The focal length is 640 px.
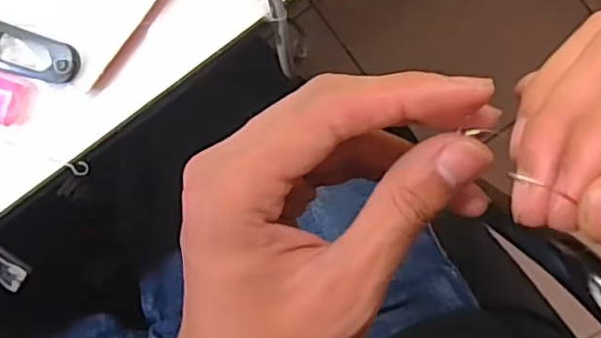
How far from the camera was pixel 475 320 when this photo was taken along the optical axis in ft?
1.446

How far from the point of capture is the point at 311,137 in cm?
18.4

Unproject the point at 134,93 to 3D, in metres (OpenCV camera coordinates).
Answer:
(-0.072, -0.032, 0.269)

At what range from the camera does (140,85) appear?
0.270 meters

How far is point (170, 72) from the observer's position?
0.889 ft

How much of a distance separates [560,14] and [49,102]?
2.833 ft

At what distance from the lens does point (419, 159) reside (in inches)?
7.66

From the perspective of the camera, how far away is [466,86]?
7.28 inches

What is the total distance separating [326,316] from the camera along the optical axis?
0.189 metres

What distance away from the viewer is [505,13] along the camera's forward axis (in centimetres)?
99.0

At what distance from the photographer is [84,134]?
0.893ft

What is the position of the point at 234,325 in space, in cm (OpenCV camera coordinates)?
(-2.0, 4.5, 19.4)

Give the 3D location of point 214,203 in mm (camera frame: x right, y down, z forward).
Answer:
(-25, 10, 185)
